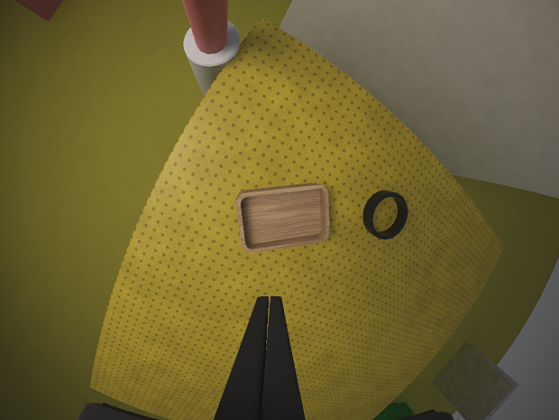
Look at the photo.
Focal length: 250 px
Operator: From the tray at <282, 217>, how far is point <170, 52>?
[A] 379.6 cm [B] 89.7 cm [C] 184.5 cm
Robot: [B] 89.7 cm
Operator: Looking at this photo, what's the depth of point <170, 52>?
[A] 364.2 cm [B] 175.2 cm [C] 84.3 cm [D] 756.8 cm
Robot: [C] 84.3 cm
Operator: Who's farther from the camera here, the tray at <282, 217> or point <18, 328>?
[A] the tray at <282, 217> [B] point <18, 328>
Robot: [B] point <18, 328>
